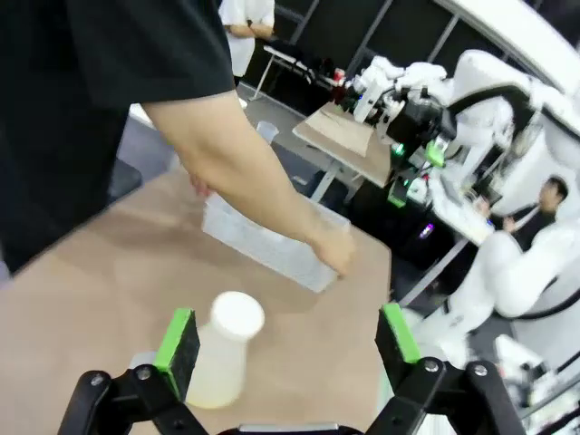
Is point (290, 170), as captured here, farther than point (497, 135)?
Yes

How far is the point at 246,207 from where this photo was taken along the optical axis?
0.429m

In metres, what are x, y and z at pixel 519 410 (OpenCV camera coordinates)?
(0.691, 0.564, 0.685)

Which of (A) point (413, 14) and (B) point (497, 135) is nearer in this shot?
(B) point (497, 135)

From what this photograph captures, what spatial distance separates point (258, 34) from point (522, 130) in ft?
12.311

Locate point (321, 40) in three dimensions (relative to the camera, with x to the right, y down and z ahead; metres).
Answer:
(0.448, -2.553, 4.087)

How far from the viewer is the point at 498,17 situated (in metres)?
2.954

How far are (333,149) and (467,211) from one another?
1008 millimetres

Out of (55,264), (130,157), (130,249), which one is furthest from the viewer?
(130,157)

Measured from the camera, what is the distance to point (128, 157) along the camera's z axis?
2.129 meters

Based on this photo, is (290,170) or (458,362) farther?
(290,170)

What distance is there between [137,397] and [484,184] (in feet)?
14.433

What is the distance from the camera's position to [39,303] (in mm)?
362

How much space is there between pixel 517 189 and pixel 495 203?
357 mm

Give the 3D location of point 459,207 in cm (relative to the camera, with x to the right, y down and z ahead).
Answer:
(110.4, -10.2, 192.5)

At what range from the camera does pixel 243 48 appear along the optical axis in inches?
79.35

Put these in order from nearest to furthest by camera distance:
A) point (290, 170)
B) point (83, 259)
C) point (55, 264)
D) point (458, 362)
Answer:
point (55, 264) → point (83, 259) → point (458, 362) → point (290, 170)

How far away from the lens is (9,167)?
0.333 metres

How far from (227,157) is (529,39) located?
4.716 metres

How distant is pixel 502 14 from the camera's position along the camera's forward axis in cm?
290.7

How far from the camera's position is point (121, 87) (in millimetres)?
280

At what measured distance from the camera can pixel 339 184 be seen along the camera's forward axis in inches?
94.98

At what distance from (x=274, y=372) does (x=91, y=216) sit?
43.3 centimetres
